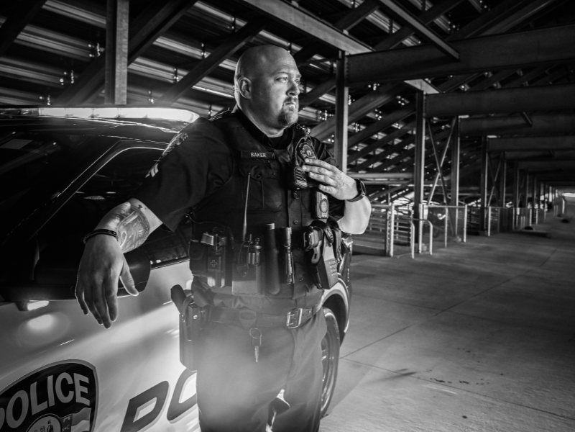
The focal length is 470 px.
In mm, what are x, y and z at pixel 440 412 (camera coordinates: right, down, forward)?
(933, 1201, 2867)

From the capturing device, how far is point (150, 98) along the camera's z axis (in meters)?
10.6

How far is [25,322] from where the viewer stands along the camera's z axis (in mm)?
1386

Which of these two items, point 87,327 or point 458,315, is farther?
point 458,315

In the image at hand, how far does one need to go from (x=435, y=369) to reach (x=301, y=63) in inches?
315

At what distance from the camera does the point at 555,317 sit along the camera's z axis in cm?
524

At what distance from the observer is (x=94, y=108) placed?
7.47ft

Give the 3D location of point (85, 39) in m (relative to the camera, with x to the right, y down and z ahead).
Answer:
(-3.47, -3.02, 8.05)

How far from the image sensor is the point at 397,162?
24672mm

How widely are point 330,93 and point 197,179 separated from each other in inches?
488

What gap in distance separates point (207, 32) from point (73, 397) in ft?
28.2

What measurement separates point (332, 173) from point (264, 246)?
36 cm

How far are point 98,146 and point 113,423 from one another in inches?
39.1

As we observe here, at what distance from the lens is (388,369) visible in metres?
3.55

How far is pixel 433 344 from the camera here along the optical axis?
416 centimetres

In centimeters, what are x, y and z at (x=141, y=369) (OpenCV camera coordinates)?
(-52, 54, 166)

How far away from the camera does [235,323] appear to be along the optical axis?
165cm

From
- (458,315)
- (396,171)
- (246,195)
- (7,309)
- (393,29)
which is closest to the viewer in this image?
(7,309)

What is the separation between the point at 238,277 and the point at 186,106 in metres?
10.8

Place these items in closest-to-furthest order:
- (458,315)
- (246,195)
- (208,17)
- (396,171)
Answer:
(246,195)
(458,315)
(208,17)
(396,171)

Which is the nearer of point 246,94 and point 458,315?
point 246,94

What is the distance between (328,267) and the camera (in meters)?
1.75

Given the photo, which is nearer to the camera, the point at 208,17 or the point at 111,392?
the point at 111,392
